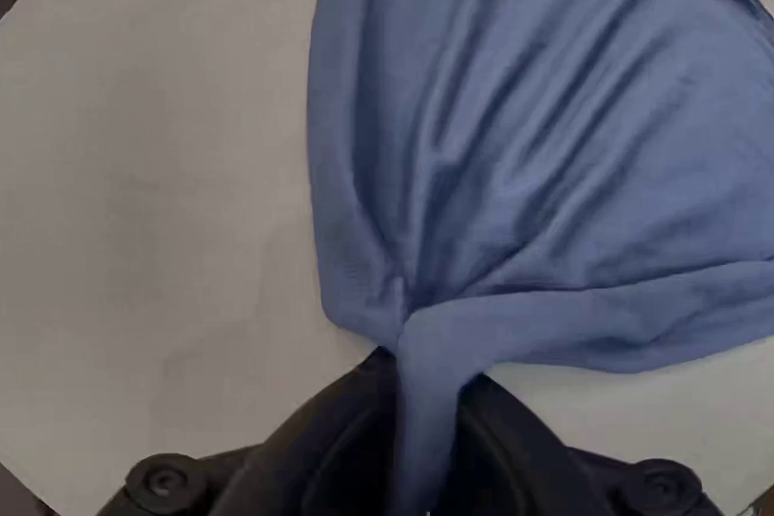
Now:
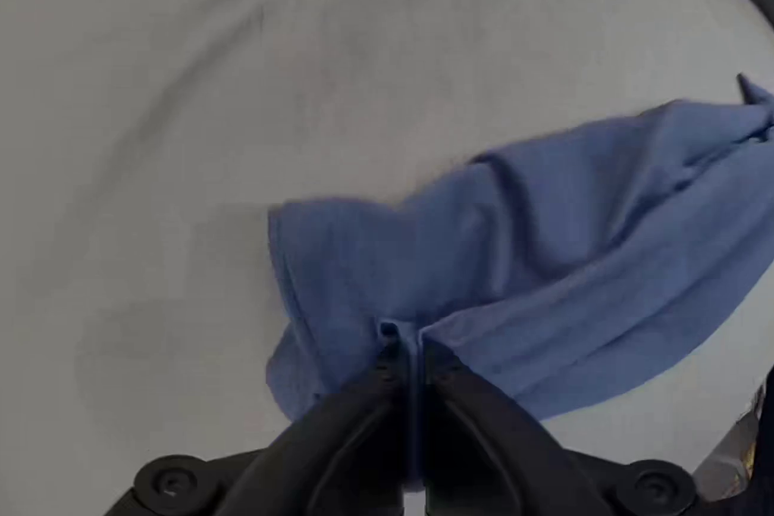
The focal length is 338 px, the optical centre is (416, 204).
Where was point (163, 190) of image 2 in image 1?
[223, 66]
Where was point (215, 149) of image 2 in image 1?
[272, 48]
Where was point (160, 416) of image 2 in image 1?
[135, 218]
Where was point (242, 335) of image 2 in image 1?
[226, 171]
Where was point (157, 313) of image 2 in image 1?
[176, 142]
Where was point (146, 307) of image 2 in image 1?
[171, 137]
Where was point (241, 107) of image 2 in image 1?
[302, 27]
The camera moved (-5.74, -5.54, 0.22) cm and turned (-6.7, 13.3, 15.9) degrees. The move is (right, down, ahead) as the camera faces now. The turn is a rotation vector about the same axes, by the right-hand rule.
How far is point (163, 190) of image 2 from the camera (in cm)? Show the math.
Match in image 1: (223, 66)
Lens distortion: too large to triangulate
Depth by eye ≈ 13.1 cm
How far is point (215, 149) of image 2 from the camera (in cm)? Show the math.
Match in image 1: (272, 48)
Lens distortion: too large to triangulate
Depth by eye ≈ 14.2 cm
